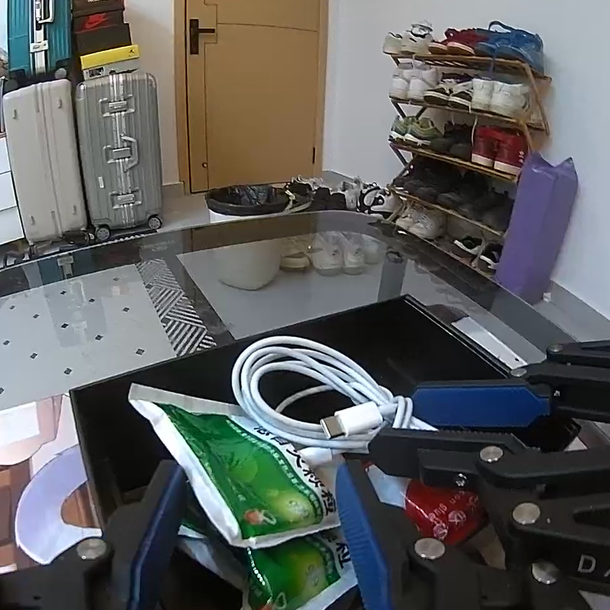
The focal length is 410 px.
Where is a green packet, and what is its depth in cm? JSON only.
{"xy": [251, 482], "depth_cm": 13.0}
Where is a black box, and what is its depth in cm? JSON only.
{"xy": [431, 352], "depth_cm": 20.0}
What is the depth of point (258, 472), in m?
0.135
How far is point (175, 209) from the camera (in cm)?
196.2
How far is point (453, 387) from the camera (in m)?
0.151
